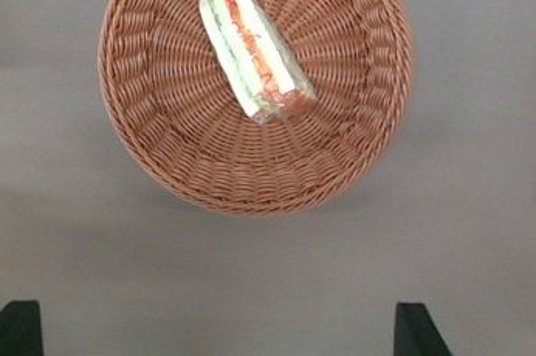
Q: Determine the lateral and vertical displacement of the end effector required to align it with the sandwich seen at (253, 50) in the end effector's frame. (Unit: cm)
A: That's 0.2 centimeters to the right and 5.2 centimeters up.
Q: How much farther forward along the approach axis is the sandwich seen at (253, 50) than the fingertips (cm)?
A: The sandwich seen at (253, 50): 35.7 centimeters.
